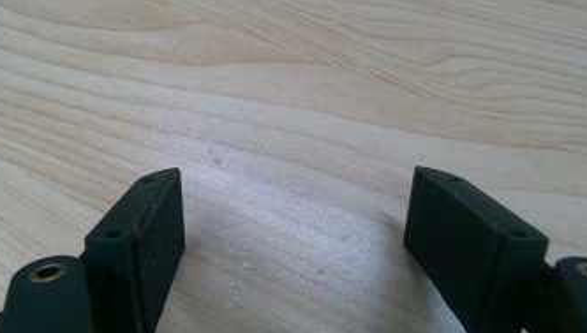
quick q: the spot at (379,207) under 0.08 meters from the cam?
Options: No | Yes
No

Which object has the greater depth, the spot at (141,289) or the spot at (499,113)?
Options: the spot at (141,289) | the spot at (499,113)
the spot at (499,113)

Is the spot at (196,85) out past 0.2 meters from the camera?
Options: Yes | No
No

